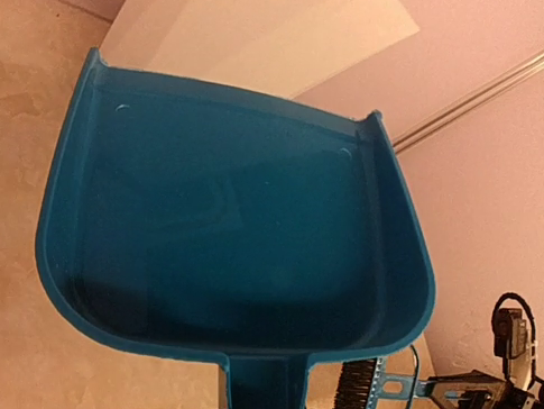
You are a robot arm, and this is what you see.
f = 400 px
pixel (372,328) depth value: 12.2 cm
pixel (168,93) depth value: 14.1 cm
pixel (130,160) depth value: 12.4 cm
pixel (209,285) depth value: 11.5 cm
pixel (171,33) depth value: 27.6 cm
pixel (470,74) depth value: 77.4 cm
